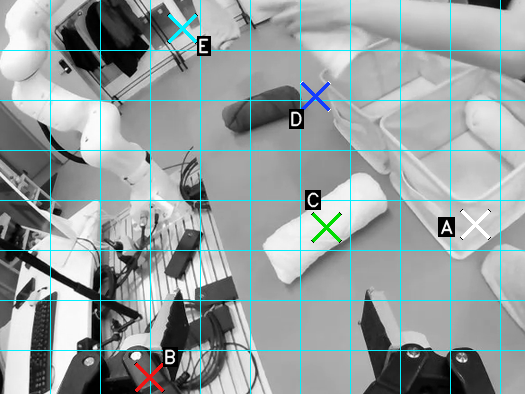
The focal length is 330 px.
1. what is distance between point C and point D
around 468 millimeters
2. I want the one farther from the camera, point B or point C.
point C
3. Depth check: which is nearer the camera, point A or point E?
point A
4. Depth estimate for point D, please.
around 850 millimeters
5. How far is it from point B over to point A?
around 439 millimeters
